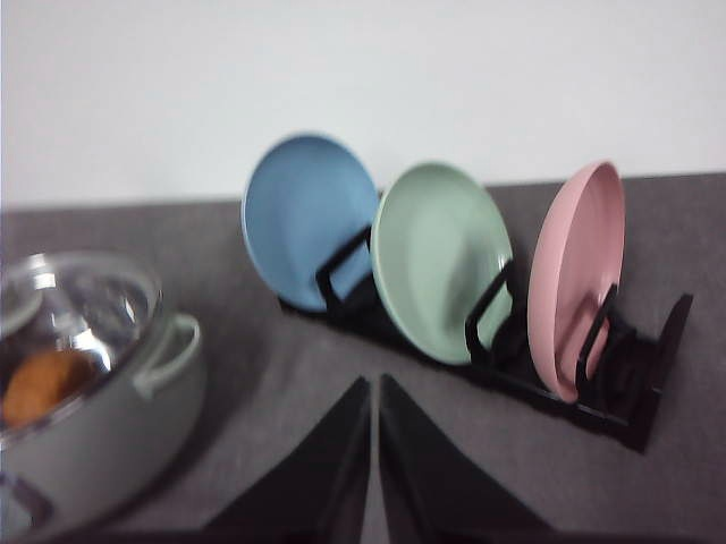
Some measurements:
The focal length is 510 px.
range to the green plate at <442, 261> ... 521 millimeters.
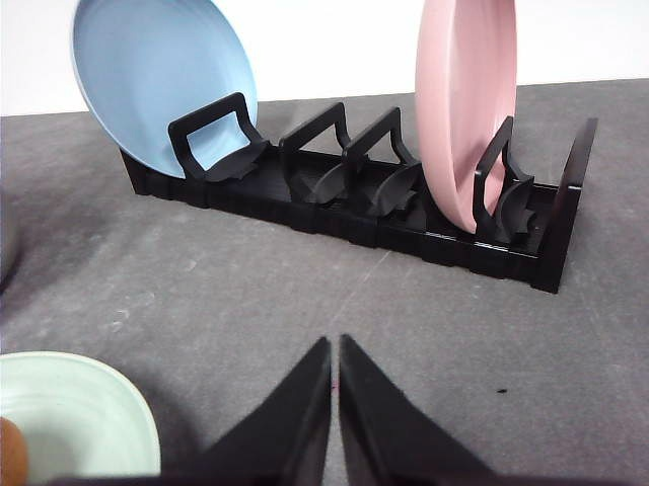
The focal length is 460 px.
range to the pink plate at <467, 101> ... 366 millimeters.
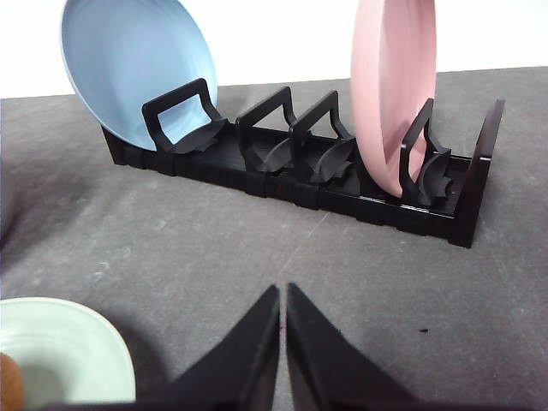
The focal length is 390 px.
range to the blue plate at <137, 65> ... 455 millimeters.
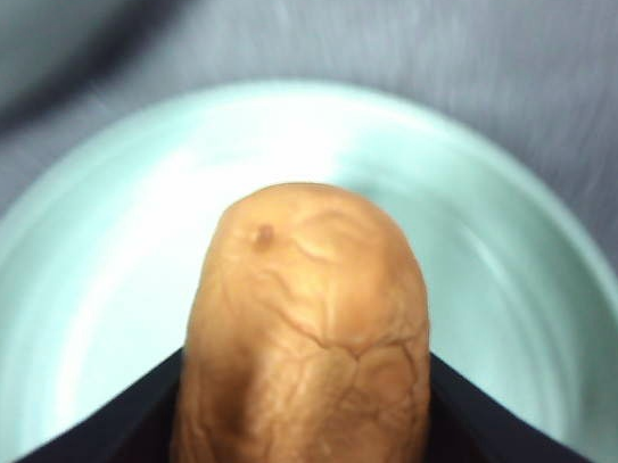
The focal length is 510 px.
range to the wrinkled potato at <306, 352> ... 89 millimeters.
